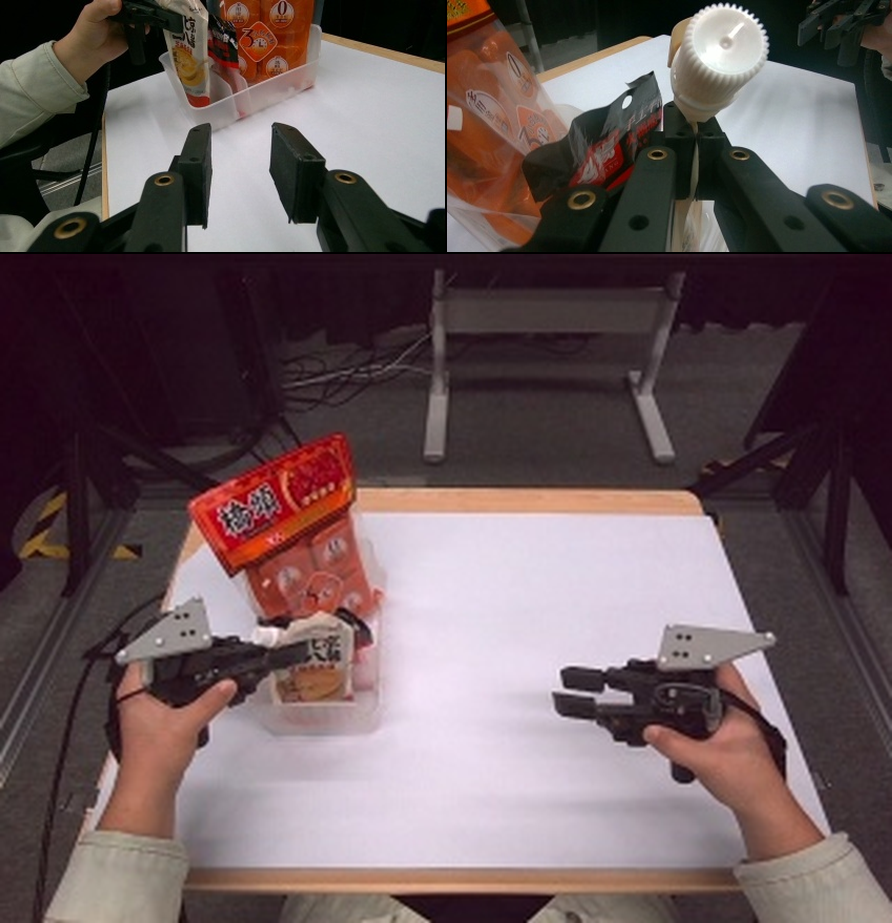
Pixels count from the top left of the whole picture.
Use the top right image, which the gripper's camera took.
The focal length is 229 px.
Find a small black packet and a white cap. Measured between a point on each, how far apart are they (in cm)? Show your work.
Small black packet: pixel (603, 141), depth ≈ 11.8 cm
White cap: pixel (719, 49), depth ≈ 7.2 cm
Offset in the image plane ≈ 5.9 cm
Depth offset = 11.8 - 7.2 = 4.6 cm
Total distance = √(offset in the image plane² + depth offset²) = √(5.9² + 4.6²) = 7.5 cm
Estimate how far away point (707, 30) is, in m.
0.07
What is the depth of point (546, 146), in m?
0.08
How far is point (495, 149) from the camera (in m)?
0.12
